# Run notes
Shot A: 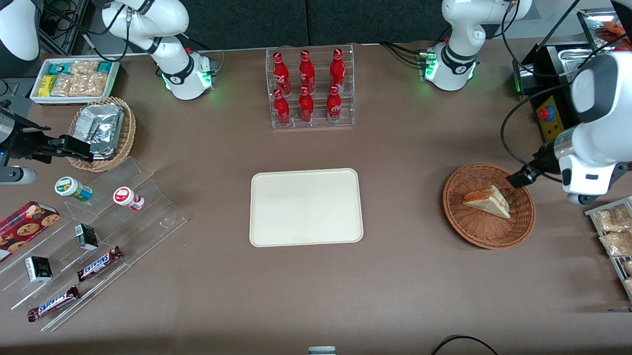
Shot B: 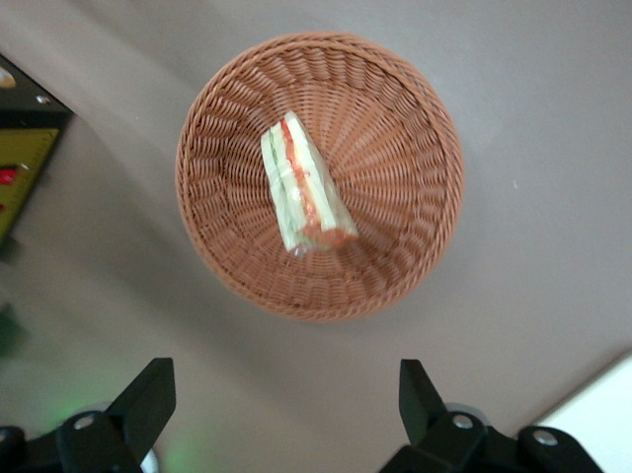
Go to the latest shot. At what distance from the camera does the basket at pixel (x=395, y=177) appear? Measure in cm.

41.2 cm

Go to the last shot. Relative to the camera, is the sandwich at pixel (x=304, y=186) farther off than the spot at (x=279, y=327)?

no

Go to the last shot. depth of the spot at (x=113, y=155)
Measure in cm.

46.1 cm

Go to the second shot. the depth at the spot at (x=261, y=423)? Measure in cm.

55.1 cm

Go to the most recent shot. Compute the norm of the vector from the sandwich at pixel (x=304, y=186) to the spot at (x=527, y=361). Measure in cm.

36.0 cm

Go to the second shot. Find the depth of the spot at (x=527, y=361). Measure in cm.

47.2 cm

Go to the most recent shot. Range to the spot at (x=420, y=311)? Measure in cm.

47.0 cm

